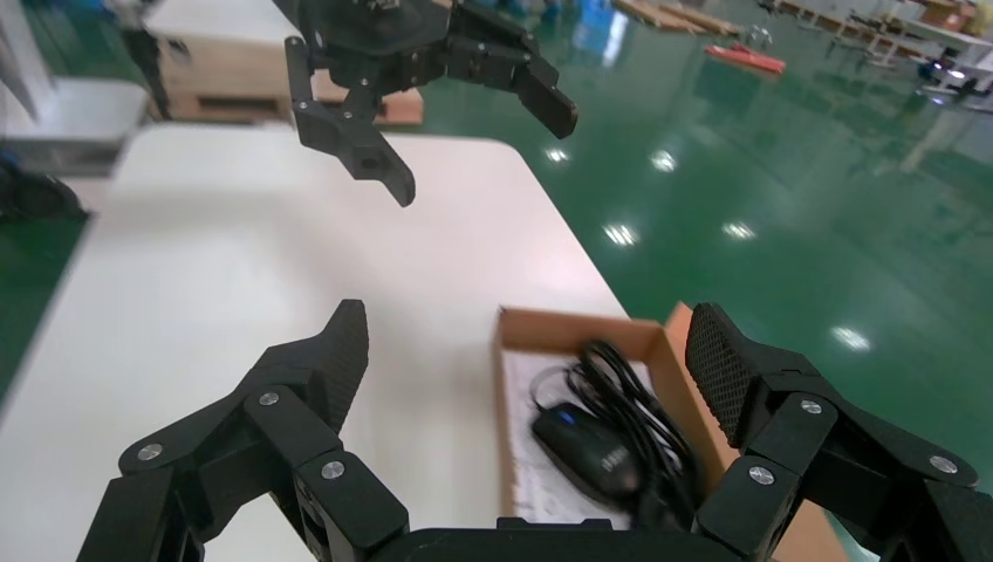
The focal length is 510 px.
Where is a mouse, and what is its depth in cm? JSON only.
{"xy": [588, 451], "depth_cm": 42.4}
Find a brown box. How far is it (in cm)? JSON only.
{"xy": [532, 330], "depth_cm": 52.3}
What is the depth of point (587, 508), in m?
0.411
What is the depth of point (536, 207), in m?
0.717
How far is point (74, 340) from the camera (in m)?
0.465
